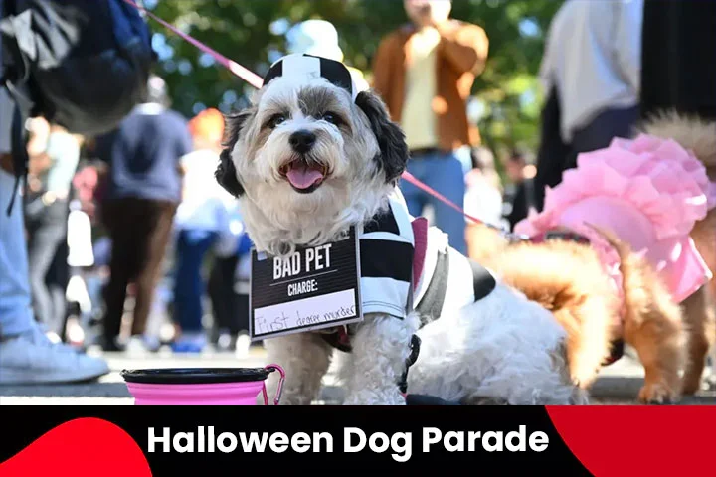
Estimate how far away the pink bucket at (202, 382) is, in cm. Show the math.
Edges: (125, 382), (284, 382)
Real span ≈ 37.3 cm
Span in the image = 284 - 125 = 159 px
Focal length ≈ 950 px
Distance from the camera = focal length × real span / span in the image = 950 × 37.3 / 159 = 222.9 cm
